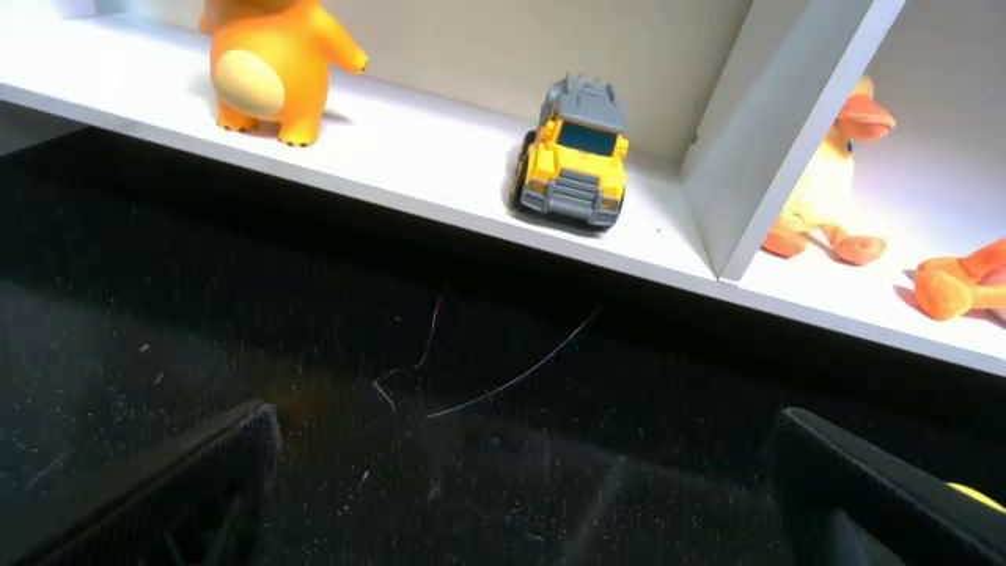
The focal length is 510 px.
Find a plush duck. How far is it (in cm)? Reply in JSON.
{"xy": [819, 205], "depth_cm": 33.8}
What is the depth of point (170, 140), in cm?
30.6
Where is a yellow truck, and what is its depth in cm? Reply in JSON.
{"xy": [571, 167], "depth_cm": 27.8}
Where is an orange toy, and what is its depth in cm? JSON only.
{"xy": [280, 38], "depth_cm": 28.6}
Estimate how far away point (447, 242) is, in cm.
44.4
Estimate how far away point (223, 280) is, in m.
0.343
